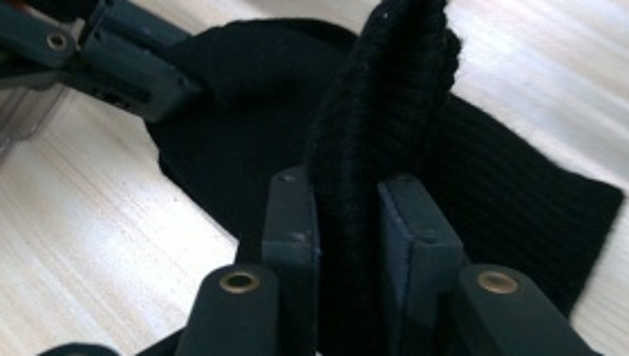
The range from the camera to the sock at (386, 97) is 10 cm.
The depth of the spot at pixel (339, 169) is 9 cm.
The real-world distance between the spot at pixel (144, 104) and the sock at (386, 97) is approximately 8 cm.
